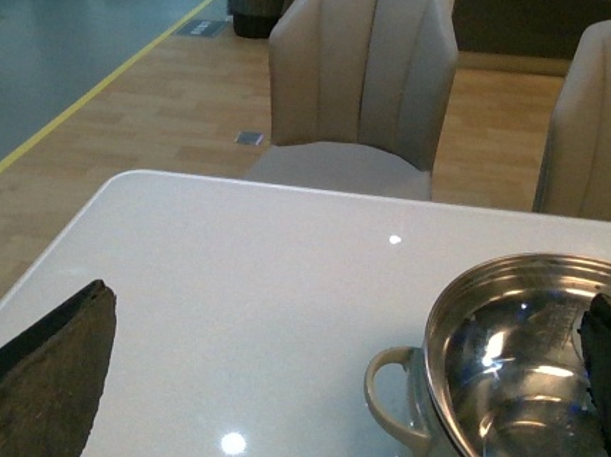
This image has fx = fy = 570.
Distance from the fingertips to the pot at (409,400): 0.297 m.
